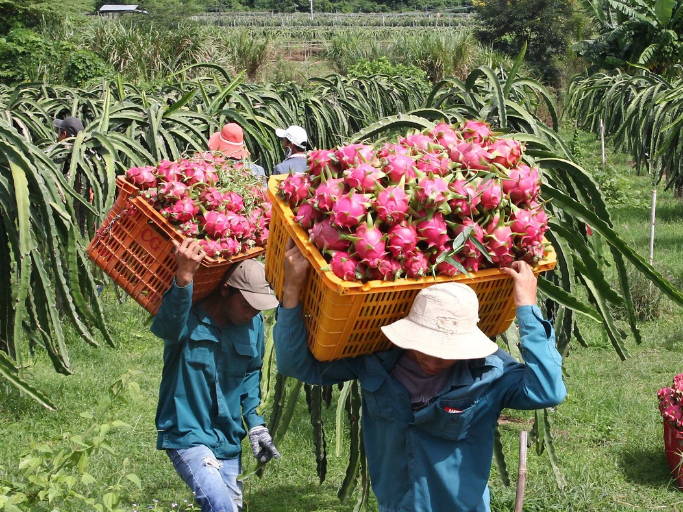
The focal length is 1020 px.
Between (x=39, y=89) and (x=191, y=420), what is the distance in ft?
21.4

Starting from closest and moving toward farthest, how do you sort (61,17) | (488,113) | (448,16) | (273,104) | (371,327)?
(371,327) → (488,113) → (273,104) → (61,17) → (448,16)

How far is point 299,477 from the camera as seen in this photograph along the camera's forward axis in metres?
5.26

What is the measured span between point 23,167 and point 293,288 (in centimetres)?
213

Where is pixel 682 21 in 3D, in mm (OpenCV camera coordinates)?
(6010, -4143, 17520)

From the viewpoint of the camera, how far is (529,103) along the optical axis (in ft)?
20.3

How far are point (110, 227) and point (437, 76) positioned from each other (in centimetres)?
1816

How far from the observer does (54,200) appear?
469 centimetres

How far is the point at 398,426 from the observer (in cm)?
285

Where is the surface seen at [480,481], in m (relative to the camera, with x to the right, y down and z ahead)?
(0.38, 0.62, 2.84)

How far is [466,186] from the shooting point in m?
2.59

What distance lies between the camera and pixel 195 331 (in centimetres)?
375

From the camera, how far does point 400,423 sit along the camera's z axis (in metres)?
2.84

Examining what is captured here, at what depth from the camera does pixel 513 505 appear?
4750 mm

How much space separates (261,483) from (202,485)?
5.14 feet

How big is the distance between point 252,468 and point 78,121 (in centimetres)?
301

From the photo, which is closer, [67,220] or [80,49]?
[67,220]

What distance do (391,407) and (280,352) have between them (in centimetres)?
35

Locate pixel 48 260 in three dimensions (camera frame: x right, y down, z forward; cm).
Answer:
(-137, 2, 492)

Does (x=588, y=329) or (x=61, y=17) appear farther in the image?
(x=61, y=17)

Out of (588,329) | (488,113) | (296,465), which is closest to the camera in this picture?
(488,113)

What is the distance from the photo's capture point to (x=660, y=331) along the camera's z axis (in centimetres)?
782

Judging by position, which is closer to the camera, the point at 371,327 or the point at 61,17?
the point at 371,327
